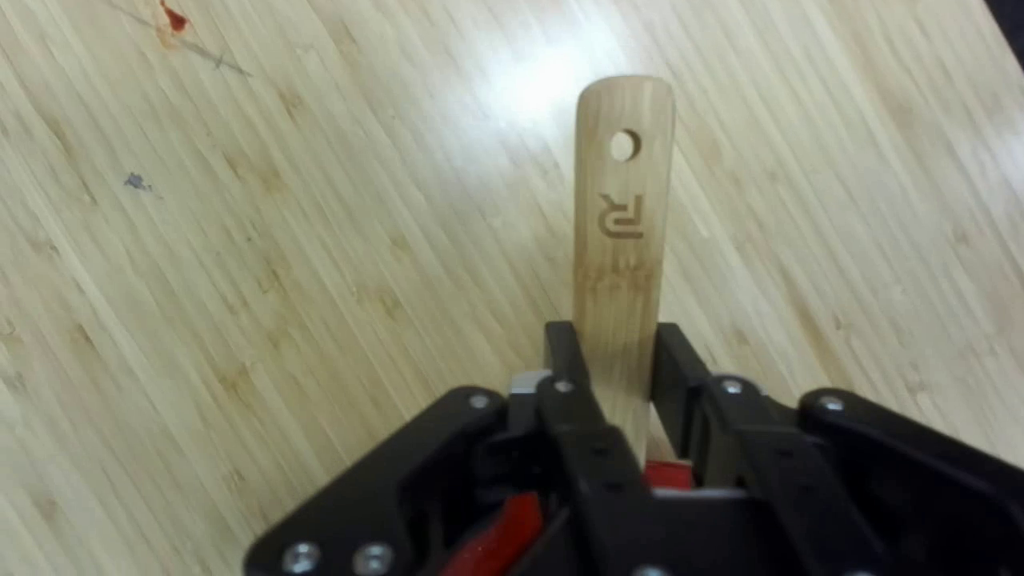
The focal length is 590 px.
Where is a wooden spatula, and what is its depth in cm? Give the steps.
Position in the image: (627, 109)
Edges: (574, 263), (662, 269)
Apparent size = √((662 − 574)² + (269 − 263)²) = 88 px
Real size ≈ 2.3 cm
Depth = focal length × real size / apparent size = 590 × 2.3 / 88 = 15.4 cm
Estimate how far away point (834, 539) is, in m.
0.07
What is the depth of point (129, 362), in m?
0.25
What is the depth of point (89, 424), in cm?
24.7
